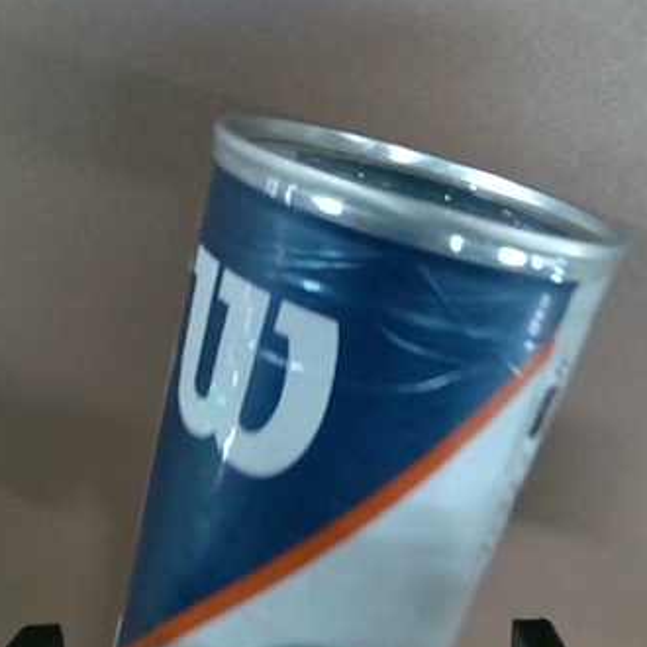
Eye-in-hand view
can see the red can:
False.
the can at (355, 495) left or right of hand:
Right.
